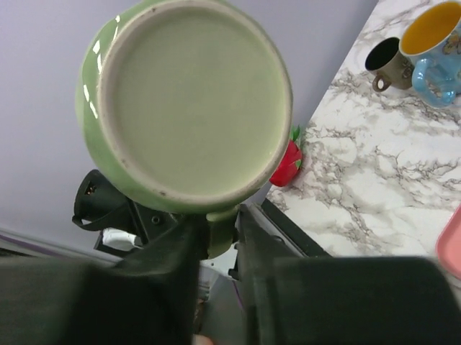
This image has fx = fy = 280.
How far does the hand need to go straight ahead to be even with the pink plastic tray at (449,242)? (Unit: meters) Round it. 0.09 metres
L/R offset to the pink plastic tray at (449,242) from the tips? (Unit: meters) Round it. right by 0.29 metres
